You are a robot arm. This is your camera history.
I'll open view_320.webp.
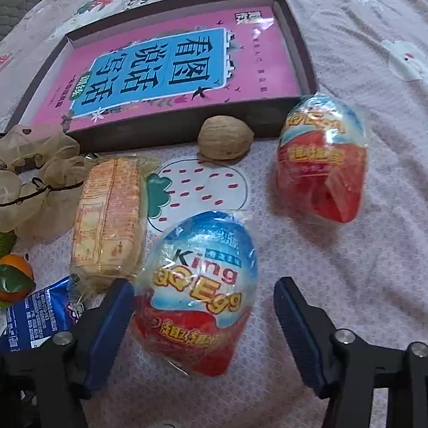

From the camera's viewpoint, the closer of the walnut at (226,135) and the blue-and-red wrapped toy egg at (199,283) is the blue-and-red wrapped toy egg.
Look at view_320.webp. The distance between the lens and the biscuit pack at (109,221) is 14.1 cm.
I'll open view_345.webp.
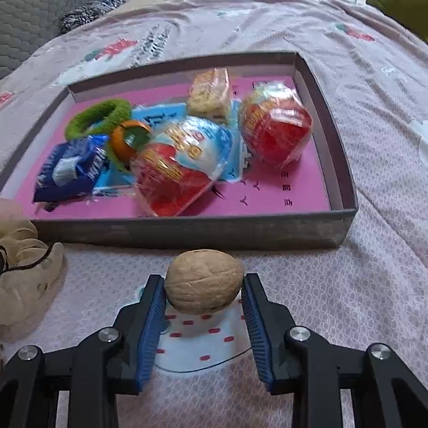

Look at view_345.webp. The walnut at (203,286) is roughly 3.3 cm across.
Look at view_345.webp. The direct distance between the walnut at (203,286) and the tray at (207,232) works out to 4.8 cm.
